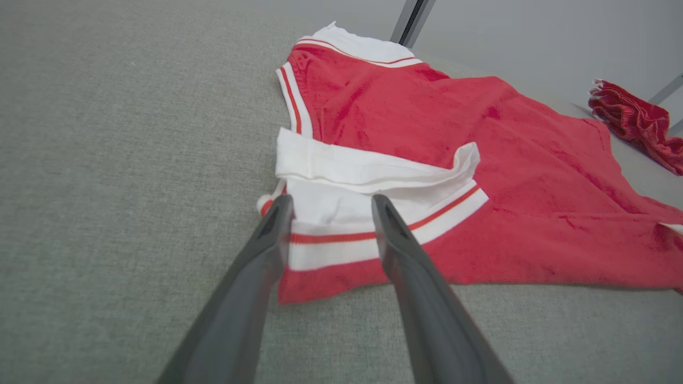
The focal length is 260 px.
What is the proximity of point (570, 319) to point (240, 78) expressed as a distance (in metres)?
0.318

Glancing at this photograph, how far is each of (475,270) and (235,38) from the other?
309 millimetres

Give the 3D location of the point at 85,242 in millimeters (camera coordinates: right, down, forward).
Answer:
(-124, 28, 123)

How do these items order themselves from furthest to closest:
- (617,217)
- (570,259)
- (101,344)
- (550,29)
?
(550,29)
(617,217)
(570,259)
(101,344)

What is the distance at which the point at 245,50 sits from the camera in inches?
10.26

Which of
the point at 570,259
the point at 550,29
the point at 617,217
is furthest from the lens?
the point at 550,29

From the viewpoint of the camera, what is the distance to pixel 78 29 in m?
0.223

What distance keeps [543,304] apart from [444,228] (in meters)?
0.090

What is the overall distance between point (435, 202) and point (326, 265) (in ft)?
0.309

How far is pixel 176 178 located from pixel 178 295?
0.068 meters

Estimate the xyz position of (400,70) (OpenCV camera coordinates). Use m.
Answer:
(0.072, -0.133, 0.304)

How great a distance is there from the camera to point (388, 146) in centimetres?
21.0

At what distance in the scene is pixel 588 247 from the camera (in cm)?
20.3

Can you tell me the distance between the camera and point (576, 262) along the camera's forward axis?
0.188 metres

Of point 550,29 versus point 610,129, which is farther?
point 550,29

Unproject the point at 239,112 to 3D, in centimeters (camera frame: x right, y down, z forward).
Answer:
(-7.6, -5.5, 19.9)

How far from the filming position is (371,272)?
0.469ft

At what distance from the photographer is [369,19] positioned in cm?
68.8

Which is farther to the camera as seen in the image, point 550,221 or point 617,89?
point 617,89

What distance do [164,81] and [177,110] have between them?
0.122 feet

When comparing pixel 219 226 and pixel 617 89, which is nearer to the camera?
pixel 219 226

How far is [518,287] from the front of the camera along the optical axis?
7.12 inches

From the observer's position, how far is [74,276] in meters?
0.113
